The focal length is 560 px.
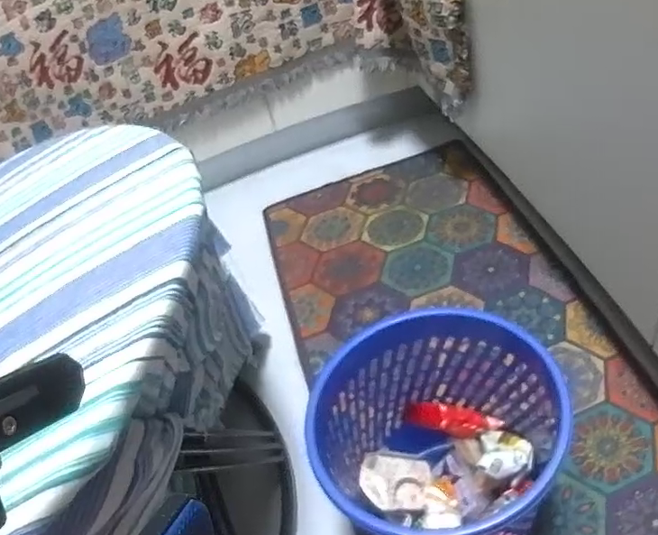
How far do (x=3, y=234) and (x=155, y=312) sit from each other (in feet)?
1.007

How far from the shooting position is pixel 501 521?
39.9 centimetres

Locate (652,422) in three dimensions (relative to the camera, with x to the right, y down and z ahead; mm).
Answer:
(444, 210, 656)

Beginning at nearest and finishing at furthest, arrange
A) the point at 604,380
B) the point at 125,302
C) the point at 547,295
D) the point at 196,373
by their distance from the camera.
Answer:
the point at 125,302 → the point at 196,373 → the point at 604,380 → the point at 547,295

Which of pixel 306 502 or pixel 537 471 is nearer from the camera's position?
pixel 537 471

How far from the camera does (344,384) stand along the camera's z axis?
0.573m

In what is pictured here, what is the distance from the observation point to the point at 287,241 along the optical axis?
116.1 cm

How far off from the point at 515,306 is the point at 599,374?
19.2 cm

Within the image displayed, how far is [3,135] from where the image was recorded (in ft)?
3.542

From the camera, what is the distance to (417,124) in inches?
54.73

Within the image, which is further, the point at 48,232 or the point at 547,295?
the point at 547,295

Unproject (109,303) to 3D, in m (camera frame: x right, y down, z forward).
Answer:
(-0.166, 0.022, 0.395)

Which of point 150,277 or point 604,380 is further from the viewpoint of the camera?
point 604,380

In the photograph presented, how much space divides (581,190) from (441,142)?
2.040 feet

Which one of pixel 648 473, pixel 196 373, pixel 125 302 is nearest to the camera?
pixel 125 302

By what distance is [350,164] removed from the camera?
1.319m

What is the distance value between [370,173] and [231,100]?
365 mm

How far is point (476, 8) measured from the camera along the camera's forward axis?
2.709ft

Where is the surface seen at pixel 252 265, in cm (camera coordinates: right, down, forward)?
(-15.6, -0.6, 113.3)

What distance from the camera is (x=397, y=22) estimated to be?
1.086m

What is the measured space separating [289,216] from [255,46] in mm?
385

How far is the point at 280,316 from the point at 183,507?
35.83 inches

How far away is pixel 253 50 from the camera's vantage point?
3.730 feet
